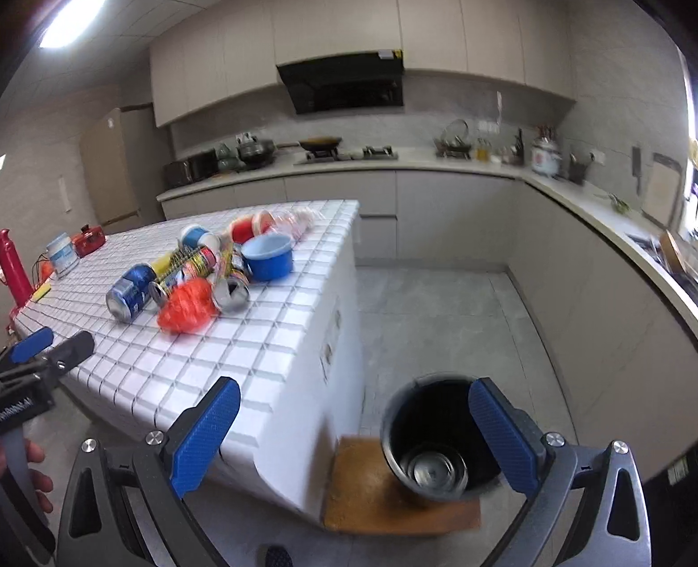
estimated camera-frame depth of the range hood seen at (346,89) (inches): 68
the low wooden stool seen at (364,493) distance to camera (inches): 19
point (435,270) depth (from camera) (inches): 80
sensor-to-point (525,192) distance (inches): 57
